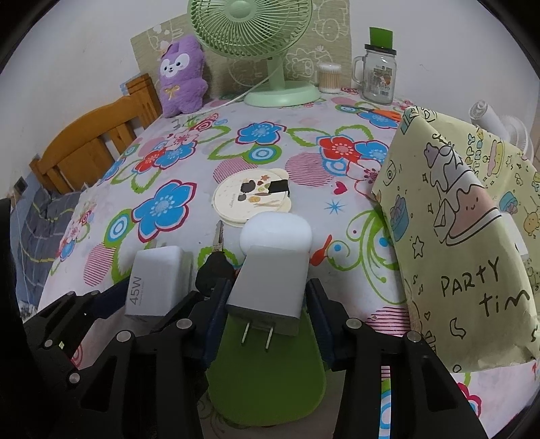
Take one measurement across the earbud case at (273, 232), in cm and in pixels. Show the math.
Real span ≈ 5.3 cm
Edges: (240, 234), (311, 230)
Apparent span = sqrt((311 - 240)^2 + (234 - 230)^2) = 71 px
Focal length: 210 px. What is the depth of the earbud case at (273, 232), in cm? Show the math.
Depth = focal length * real span / apparent span = 210 * 5.3 / 71 = 15.7 cm
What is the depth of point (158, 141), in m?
0.344
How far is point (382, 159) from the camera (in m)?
0.222
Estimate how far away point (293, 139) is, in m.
0.266
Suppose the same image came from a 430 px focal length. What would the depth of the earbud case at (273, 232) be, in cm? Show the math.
Depth = focal length * real span / apparent span = 430 * 5.3 / 71 = 32.1 cm
